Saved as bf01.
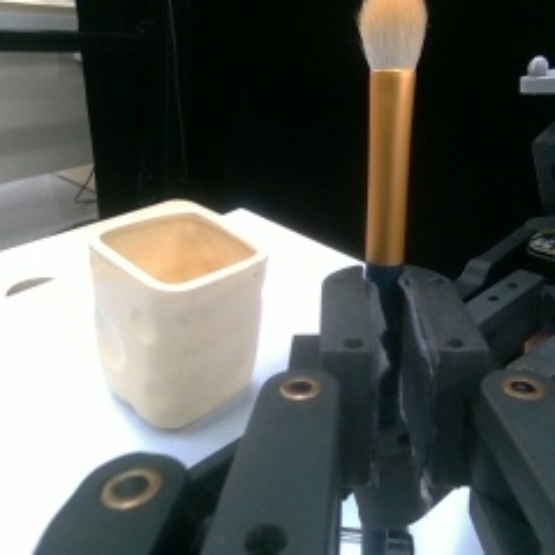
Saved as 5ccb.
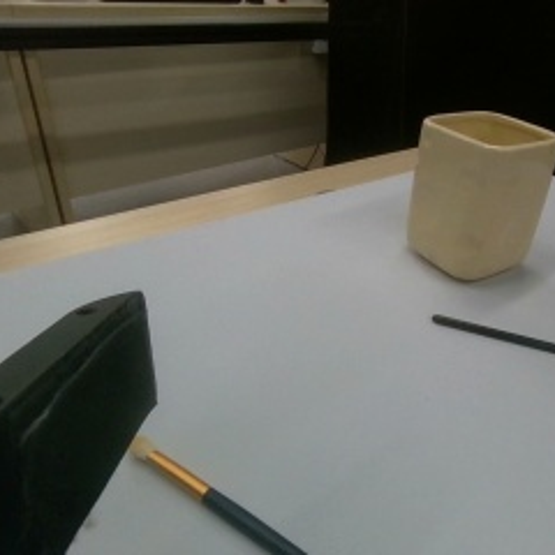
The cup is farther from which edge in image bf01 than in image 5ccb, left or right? right
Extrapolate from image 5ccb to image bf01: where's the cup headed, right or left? left
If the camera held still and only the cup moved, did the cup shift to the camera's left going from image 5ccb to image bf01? yes
